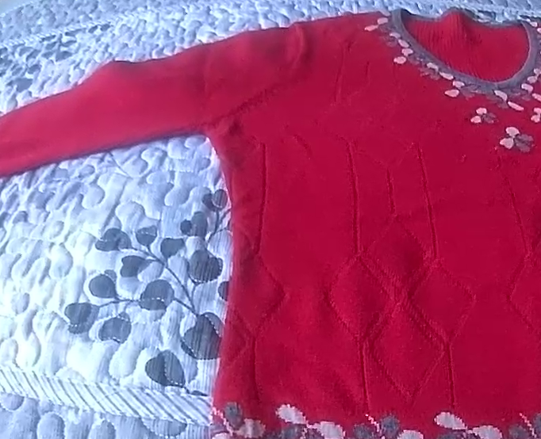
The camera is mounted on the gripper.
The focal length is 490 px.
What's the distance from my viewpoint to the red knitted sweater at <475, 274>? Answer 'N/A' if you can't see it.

257 mm

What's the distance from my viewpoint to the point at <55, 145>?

403 mm

